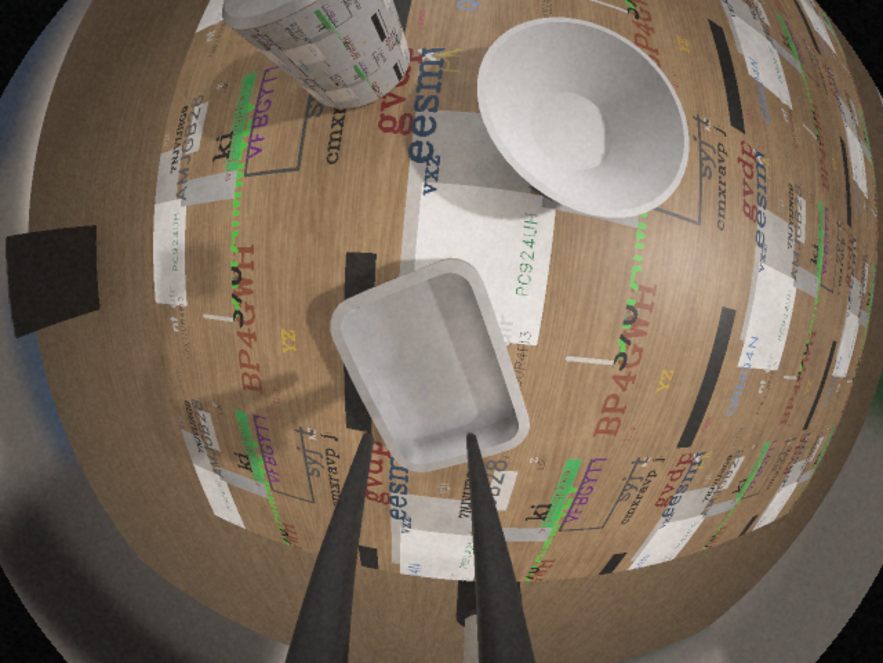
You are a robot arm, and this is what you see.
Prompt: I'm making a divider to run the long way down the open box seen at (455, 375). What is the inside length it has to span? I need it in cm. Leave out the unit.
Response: 11.0

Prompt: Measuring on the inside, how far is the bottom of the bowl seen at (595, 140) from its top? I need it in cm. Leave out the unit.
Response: 4.0

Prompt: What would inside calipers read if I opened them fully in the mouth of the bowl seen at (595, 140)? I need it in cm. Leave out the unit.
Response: 11.7

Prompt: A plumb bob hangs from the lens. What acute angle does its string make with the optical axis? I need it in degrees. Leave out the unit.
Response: 16

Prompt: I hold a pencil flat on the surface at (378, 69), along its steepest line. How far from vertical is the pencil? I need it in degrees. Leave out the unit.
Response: 0

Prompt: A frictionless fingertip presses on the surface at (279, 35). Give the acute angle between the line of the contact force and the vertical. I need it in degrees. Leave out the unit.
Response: 90

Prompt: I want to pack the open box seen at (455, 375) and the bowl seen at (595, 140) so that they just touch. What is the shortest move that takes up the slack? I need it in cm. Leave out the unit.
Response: 5.2

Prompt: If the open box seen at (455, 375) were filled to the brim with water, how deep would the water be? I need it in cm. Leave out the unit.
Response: 2.6

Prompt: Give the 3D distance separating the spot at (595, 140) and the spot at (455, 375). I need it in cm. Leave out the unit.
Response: 18.0

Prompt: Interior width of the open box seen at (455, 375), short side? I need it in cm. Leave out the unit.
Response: 7.8

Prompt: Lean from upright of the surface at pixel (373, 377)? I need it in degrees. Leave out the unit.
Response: 2

